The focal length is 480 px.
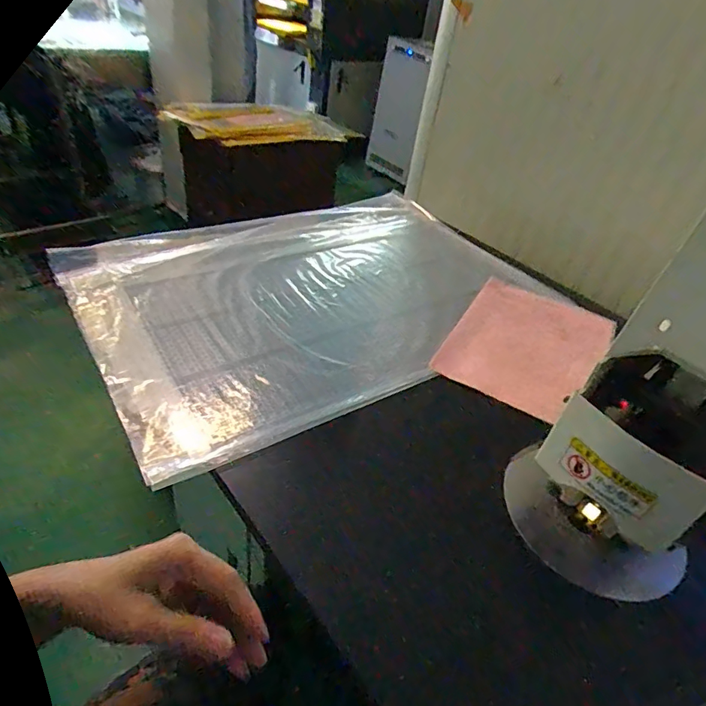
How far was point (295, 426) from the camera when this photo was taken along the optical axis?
53.1 centimetres

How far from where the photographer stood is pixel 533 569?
1.493 feet

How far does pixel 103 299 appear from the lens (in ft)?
2.295

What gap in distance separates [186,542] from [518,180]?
42.60 inches

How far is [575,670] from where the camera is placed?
39.6cm

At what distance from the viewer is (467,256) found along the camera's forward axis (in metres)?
0.931

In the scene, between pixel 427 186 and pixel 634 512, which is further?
pixel 427 186

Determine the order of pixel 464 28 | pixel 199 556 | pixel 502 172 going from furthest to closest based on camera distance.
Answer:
pixel 502 172
pixel 464 28
pixel 199 556

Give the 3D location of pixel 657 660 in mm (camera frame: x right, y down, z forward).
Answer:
(249, 251, 390)

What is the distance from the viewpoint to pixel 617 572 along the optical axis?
0.448 m

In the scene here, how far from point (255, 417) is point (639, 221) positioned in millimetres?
794

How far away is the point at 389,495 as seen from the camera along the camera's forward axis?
1.671 feet

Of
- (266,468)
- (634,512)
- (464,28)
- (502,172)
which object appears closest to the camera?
(634,512)

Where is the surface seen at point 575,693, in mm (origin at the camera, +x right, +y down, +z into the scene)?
(180, 275, 385)

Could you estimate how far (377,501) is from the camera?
50.5cm

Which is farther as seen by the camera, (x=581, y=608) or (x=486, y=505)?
(x=486, y=505)

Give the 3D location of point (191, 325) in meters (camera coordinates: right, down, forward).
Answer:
(-0.222, -0.038, 0.655)

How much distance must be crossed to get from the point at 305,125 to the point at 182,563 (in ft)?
7.342

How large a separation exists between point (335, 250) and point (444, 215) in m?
0.452

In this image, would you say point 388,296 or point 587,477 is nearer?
point 587,477

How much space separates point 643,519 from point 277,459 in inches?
13.16

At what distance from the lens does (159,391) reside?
1.832 feet

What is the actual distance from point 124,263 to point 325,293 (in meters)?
0.334
